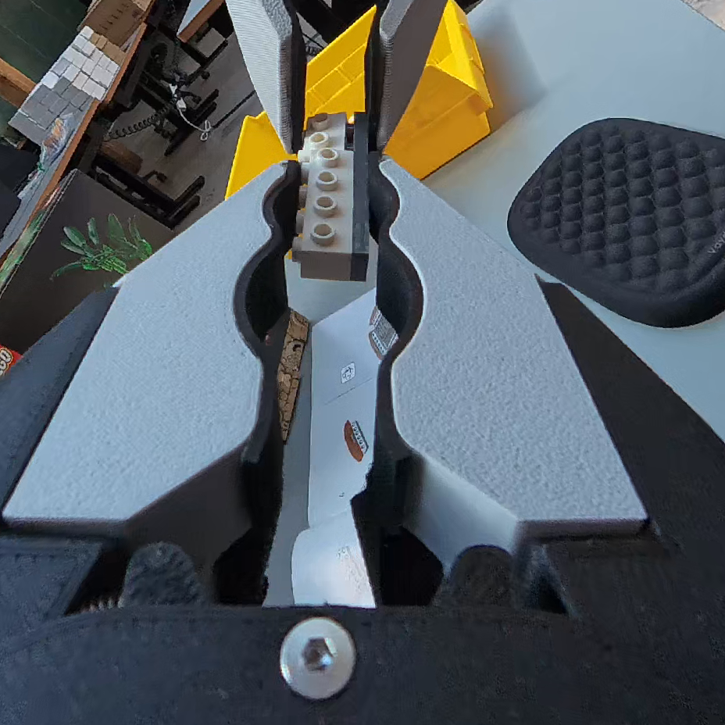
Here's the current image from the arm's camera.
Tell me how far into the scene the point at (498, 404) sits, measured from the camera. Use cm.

approx. 8.0 cm

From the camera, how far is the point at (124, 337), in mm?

approx. 87 mm

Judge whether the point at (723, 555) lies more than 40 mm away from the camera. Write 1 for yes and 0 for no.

1

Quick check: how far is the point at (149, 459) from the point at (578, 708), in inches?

approx. 1.8 in

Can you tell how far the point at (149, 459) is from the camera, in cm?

approx. 7.3 cm

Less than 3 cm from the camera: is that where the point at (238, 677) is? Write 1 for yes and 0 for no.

0

